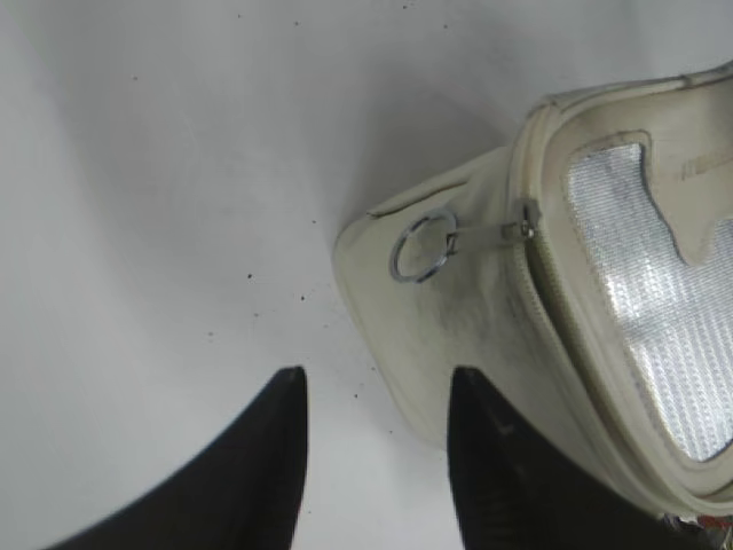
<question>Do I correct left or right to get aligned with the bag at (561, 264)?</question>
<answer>My answer: right.</answer>
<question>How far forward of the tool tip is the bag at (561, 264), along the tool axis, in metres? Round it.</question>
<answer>0.06 metres in the pointing direction.</answer>
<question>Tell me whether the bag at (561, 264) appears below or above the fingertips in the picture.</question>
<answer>The bag at (561, 264) appears above the fingertips in the picture.</answer>
